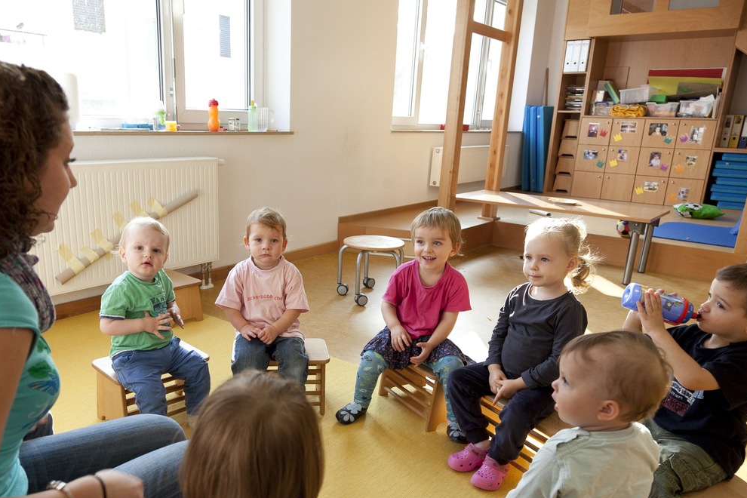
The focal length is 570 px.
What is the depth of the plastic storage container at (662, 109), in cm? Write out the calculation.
Edge pixels: (646, 108), (678, 108)
True size ~ 33.2 cm
Size in pixels = 678 - 646 = 32 px
Distance from the camera = focal length * true size / size in pixels = 570 * 33.2 / 32 = 591.4 cm
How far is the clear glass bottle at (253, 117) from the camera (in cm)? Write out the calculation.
Edge pixels: (252, 100), (252, 131)
True size ~ 21.4 cm
Size in pixels = 131 - 100 = 31 px
Distance from the camera = focal length * true size / size in pixels = 570 * 21.4 / 31 = 393.5 cm
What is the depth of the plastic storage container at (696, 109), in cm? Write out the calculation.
Edge pixels: (678, 109), (713, 109)
True size ~ 34.9 cm
Size in pixels = 713 - 678 = 35 px
Distance from the camera = focal length * true size / size in pixels = 570 * 34.9 / 35 = 568.4 cm
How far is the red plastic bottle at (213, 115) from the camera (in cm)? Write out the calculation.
Edge pixels: (213, 98), (213, 131)
True size ~ 21.0 cm
Size in pixels = 131 - 98 = 33 px
Distance from the camera = focal length * true size / size in pixels = 570 * 21.0 / 33 = 362.7 cm
